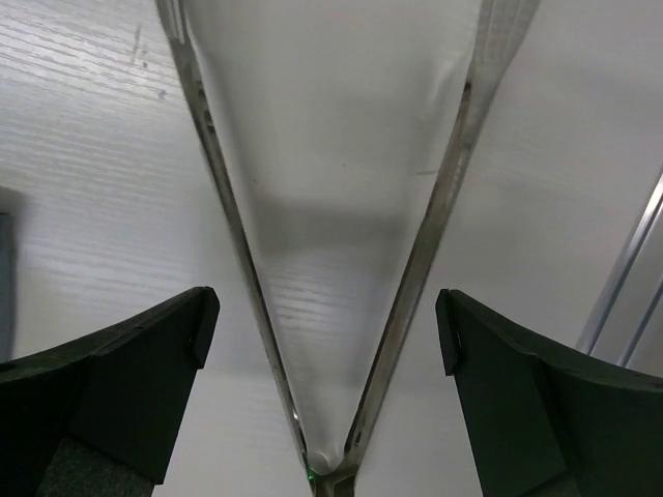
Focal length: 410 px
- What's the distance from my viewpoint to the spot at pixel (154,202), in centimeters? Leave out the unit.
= 16.3
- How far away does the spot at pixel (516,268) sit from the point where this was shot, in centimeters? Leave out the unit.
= 19.9
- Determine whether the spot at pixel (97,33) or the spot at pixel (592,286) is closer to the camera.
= spot at pixel (97,33)
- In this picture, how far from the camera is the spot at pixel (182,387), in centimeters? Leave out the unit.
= 12.7
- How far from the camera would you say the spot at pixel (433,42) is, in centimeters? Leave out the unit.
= 15.9
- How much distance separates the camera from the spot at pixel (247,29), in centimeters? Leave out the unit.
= 14.8
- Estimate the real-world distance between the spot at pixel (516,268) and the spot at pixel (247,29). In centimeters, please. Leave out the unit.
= 16.0
